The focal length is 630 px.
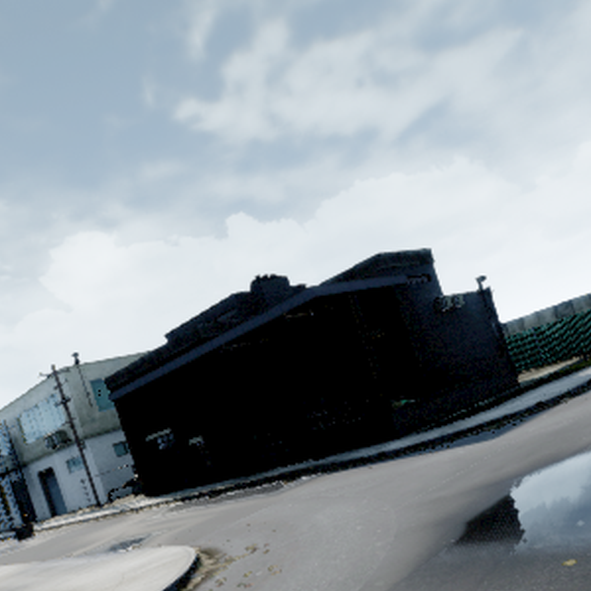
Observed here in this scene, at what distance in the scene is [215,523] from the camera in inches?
658

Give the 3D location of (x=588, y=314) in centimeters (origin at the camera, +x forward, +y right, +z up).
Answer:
(3443, 1612, -138)

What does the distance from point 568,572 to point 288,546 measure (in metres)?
6.09

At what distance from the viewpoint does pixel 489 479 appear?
1075 centimetres

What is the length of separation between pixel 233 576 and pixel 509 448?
6.97 m

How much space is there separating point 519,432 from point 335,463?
7.01 m

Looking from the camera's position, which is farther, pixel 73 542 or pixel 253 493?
pixel 73 542

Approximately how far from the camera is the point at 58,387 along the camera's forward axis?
41527mm

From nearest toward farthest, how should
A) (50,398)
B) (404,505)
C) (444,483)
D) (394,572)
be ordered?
(394,572) → (404,505) → (444,483) → (50,398)

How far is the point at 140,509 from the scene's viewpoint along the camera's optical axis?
29.8 m

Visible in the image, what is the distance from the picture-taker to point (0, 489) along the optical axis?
49056 mm

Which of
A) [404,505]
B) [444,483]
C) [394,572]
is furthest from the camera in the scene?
[444,483]

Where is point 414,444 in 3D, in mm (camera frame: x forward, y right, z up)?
(18498, 3632, -4663)

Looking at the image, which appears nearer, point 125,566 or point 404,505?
point 404,505

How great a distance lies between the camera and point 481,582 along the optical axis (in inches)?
233

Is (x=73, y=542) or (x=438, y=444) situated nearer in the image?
(x=438, y=444)

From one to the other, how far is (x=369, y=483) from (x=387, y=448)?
5.09 metres

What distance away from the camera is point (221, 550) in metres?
12.3

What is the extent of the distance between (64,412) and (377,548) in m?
40.9

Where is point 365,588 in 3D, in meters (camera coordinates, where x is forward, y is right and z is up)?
(6.91, 0.83, -3.49)

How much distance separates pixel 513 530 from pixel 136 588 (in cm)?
657

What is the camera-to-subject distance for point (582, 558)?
5687mm

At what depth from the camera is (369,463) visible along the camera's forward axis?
18797 millimetres
